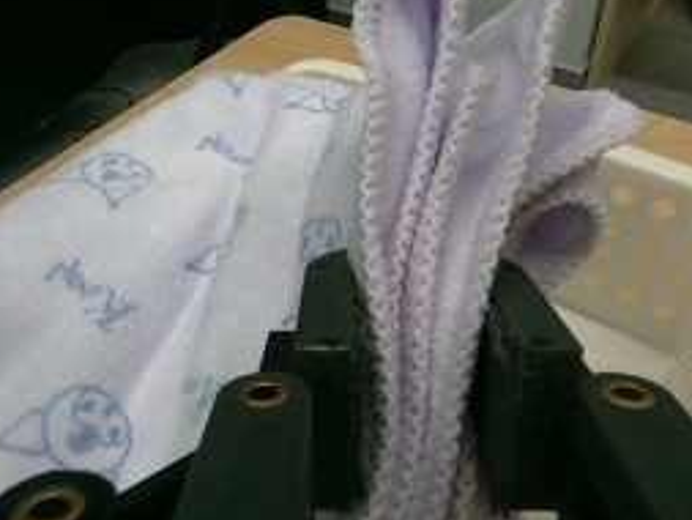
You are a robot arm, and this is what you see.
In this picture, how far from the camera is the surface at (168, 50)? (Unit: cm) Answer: Estimated at 165 centimeters.
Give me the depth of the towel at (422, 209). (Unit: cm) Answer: About 9 centimeters from the camera.
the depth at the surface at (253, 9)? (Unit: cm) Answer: 131 centimeters from the camera.
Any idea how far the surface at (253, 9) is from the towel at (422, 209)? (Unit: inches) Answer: About 53 inches, straight-line.
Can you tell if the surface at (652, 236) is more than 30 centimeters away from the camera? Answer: No
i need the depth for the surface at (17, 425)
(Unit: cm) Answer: Around 12 centimeters.
